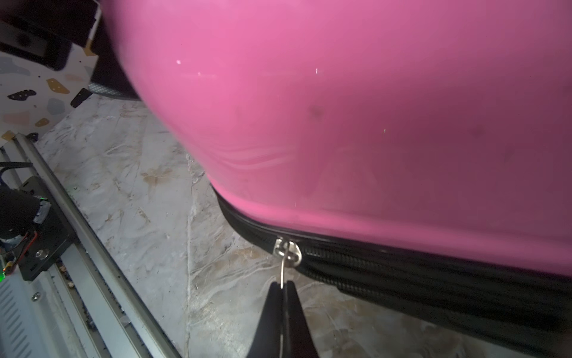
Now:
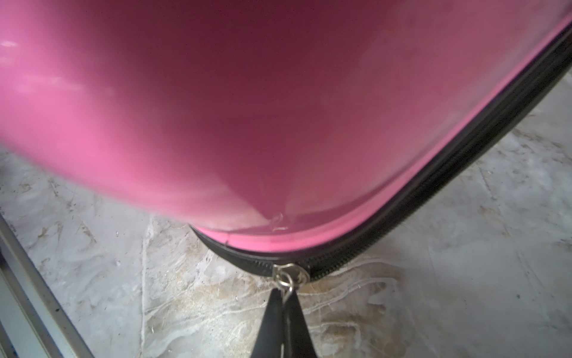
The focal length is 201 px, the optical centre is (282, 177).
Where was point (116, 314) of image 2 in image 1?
[166, 276]
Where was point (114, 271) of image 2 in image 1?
[165, 242]
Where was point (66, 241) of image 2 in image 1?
[127, 223]
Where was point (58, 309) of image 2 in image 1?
[120, 275]
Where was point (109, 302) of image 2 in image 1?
[160, 267]
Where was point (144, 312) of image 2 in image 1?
[189, 273]
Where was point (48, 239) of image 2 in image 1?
[112, 222]
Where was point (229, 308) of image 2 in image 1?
[261, 266]
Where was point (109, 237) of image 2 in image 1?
[160, 217]
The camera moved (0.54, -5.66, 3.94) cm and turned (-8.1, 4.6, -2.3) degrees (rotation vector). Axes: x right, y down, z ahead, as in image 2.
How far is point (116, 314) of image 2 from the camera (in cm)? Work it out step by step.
Match in image 1: (166, 276)
Lens distortion: small, but non-square pixels can throw off triangulation
Depth by eye ~ 19.6 cm
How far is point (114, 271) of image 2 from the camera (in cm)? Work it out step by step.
Match in image 1: (165, 242)
Lens distortion: small, but non-square pixels can throw off triangulation
Depth by eye ~ 21.0 cm
